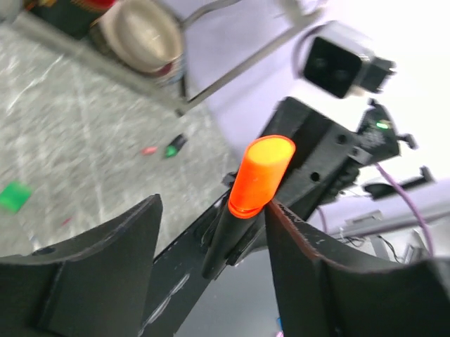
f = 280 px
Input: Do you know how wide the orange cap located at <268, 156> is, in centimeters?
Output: 1.9 centimeters
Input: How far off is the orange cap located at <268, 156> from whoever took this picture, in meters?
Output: 0.116 meters
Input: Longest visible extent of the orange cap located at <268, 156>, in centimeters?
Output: 4.5 centimeters
